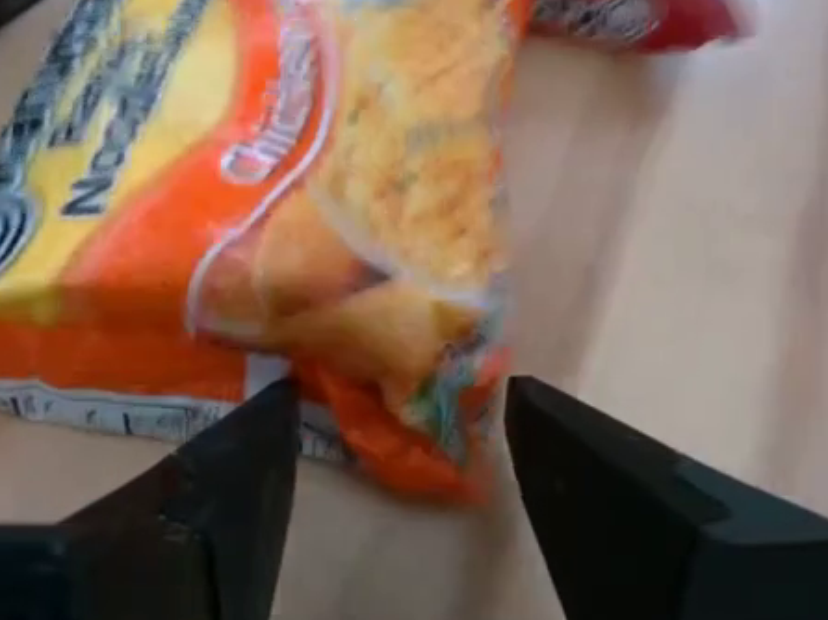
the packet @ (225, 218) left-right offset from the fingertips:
left 3.0 cm
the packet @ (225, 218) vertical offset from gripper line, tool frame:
up 3.3 cm
